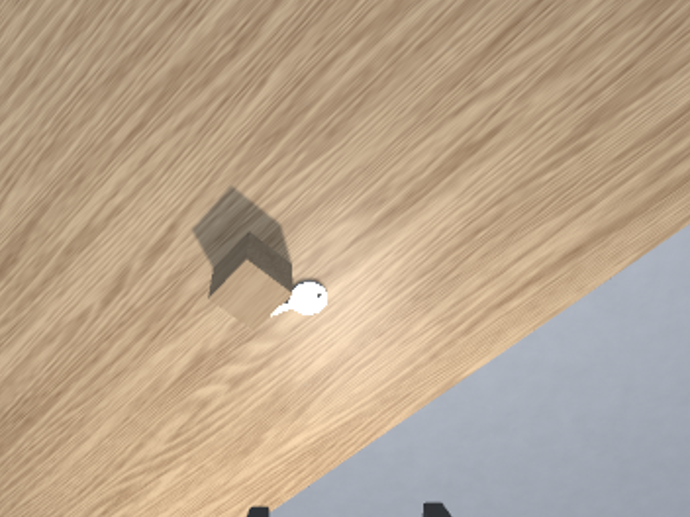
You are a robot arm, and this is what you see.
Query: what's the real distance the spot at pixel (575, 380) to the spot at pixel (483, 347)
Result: 53.4 in
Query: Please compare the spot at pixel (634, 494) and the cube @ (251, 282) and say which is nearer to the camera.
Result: The cube @ (251, 282)
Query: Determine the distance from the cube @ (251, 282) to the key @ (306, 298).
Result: 2.5 in
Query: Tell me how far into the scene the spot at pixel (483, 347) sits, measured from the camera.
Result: 19.7 in
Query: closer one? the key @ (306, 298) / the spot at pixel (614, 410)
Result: The key @ (306, 298)
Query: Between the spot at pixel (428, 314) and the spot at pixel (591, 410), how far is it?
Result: 58.9 in
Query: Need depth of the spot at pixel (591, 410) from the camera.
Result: 70.5 in
